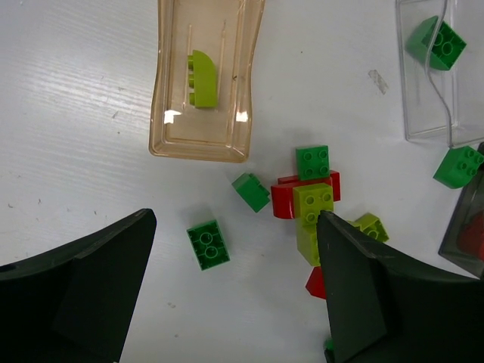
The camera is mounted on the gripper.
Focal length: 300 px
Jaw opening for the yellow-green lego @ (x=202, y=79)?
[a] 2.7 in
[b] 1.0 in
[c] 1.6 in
[b] 1.0 in
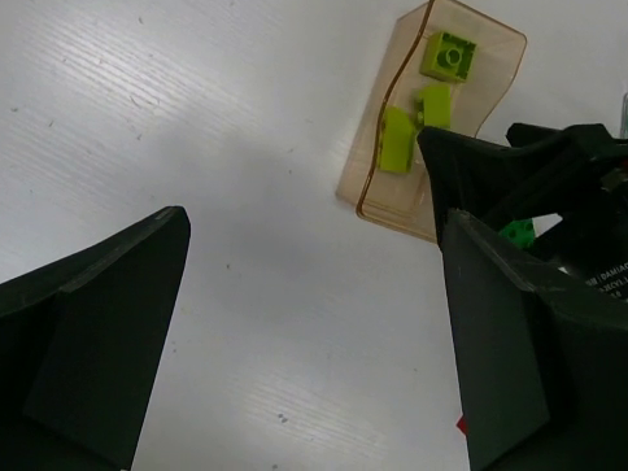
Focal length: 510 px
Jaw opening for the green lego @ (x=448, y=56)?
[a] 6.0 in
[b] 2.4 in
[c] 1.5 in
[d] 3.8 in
[c] 1.5 in
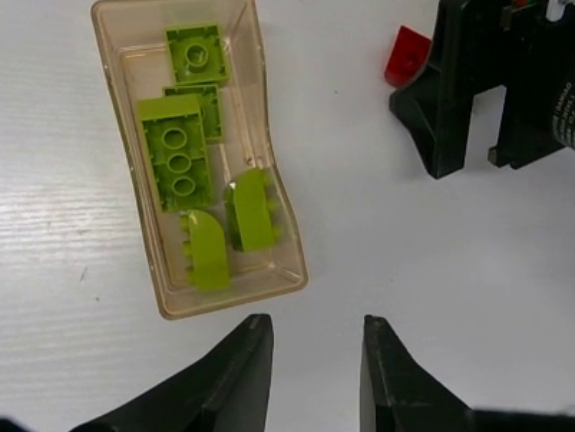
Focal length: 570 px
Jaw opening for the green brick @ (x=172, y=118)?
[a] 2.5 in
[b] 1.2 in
[b] 1.2 in
